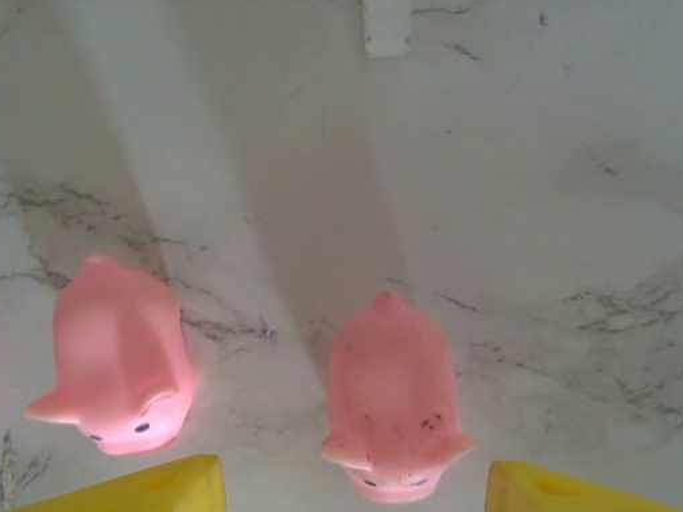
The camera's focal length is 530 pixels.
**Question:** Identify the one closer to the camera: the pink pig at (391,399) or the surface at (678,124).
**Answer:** The pink pig at (391,399)

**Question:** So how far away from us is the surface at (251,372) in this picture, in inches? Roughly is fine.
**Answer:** Around 6in

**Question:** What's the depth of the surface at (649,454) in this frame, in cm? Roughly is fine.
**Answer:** Around 13cm

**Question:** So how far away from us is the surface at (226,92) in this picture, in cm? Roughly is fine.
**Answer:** Around 15cm

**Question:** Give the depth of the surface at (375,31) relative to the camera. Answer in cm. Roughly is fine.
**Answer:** Around 14cm

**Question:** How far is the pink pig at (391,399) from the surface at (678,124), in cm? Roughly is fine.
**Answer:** Around 11cm

